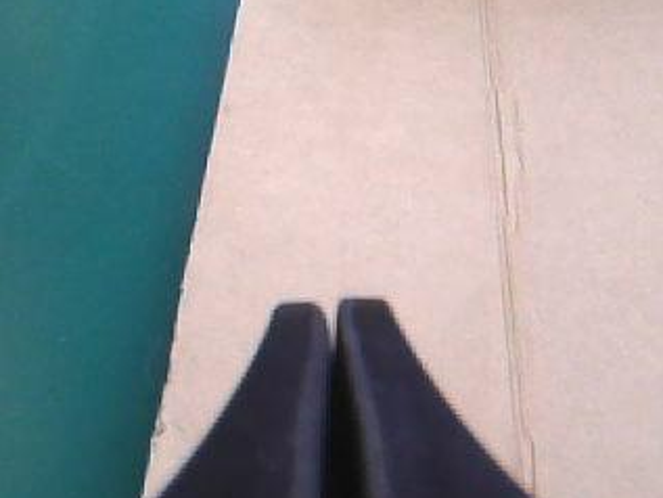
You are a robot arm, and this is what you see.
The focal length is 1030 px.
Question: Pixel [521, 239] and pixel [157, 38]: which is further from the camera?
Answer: pixel [157, 38]

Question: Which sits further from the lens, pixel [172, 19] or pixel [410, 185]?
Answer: pixel [172, 19]

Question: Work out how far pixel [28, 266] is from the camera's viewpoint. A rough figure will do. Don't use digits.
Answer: thirty-four centimetres

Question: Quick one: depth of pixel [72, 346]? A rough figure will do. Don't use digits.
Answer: thirty-two centimetres

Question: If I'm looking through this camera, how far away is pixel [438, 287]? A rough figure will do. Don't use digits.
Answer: thirty-two centimetres

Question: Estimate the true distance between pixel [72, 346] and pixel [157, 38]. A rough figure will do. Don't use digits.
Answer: fifteen centimetres

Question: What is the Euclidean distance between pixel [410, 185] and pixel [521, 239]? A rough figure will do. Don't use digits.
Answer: four centimetres

